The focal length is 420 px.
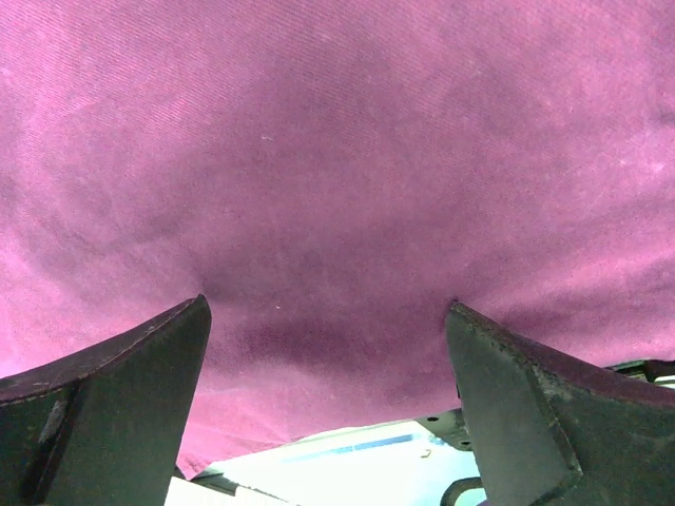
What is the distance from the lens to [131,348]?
9.5cm

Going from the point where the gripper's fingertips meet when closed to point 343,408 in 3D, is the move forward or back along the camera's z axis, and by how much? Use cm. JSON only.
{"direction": "forward", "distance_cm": 4.3}

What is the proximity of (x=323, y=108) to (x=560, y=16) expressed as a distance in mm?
49

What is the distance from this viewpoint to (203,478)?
1.085 ft

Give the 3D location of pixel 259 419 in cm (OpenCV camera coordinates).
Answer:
(-3.4, 8.0, 20.1)

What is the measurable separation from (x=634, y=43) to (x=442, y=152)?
0.135 ft

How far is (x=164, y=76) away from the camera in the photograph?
9.1 centimetres

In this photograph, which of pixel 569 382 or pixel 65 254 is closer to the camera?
pixel 569 382

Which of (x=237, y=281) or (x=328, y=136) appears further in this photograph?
(x=237, y=281)

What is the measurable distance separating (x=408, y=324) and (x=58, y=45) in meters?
0.13

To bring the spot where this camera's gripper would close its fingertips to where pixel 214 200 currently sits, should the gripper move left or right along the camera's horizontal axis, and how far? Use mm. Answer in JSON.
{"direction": "left", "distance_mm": 31}

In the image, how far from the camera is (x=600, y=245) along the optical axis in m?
0.12

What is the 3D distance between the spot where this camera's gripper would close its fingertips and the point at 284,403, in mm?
69

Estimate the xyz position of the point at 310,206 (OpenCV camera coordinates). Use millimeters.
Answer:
(-5, -14, 116)

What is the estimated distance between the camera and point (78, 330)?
172 mm

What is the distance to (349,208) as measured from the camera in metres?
0.12

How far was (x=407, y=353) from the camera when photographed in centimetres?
16.3

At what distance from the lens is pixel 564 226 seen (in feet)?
0.37

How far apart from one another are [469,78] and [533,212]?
0.04 metres

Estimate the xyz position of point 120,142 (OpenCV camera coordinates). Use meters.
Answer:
(-0.054, -0.029, 0.105)

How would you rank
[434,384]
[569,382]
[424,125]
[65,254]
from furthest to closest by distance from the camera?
[434,384] > [65,254] > [424,125] > [569,382]

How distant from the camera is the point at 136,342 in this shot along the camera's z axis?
0.325 ft

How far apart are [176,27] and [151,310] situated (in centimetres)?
10.9

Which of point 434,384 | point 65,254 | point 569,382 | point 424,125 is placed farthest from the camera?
point 434,384

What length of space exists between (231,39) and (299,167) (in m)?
0.03

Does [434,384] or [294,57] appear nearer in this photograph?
[294,57]

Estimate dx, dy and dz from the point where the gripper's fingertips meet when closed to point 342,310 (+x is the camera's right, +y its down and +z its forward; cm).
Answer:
(0.6, 0.1, 0.0)
